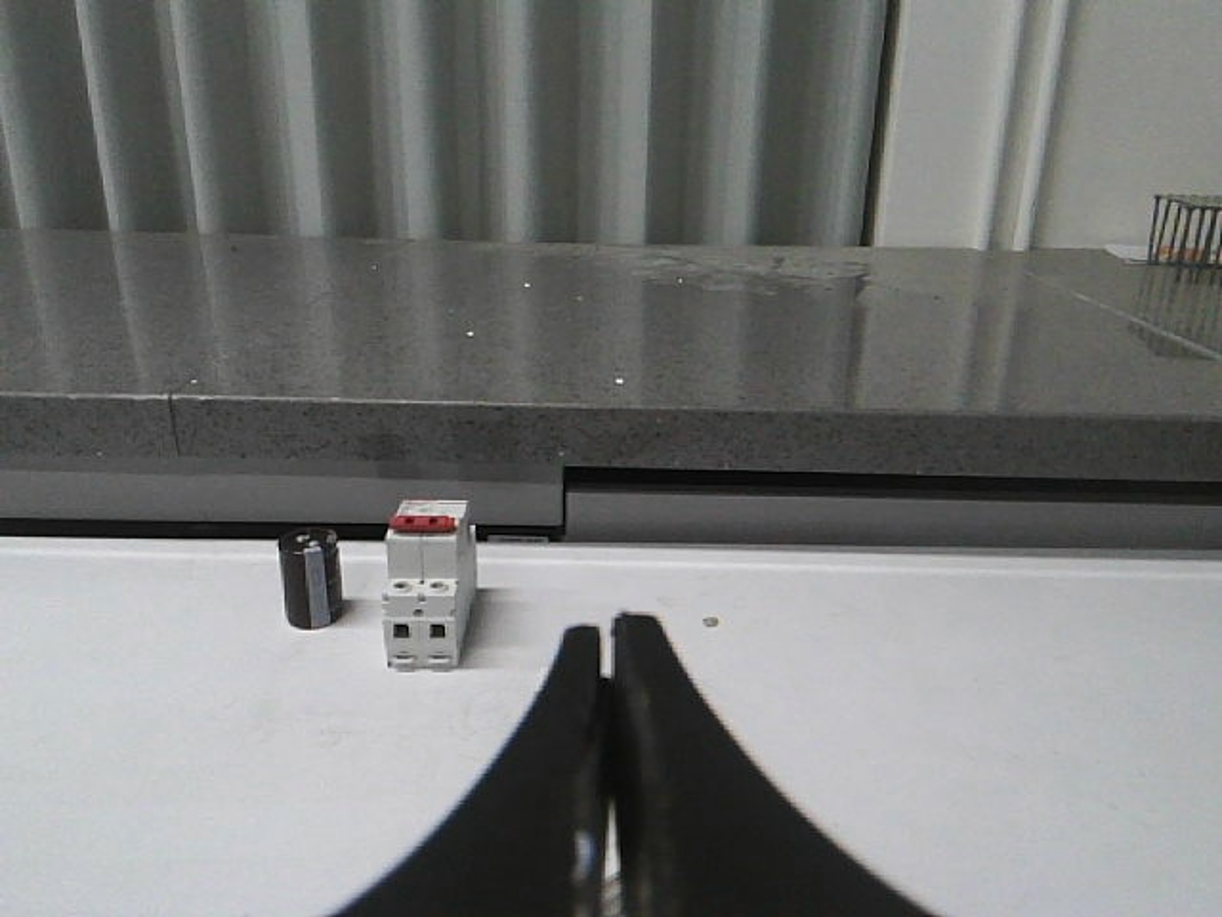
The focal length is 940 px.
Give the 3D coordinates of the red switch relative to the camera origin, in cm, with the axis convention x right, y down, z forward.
(-9.6, 4.1, 44.3)
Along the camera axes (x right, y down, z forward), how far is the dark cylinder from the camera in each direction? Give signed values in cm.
(-14.9, 5.7, 47.5)
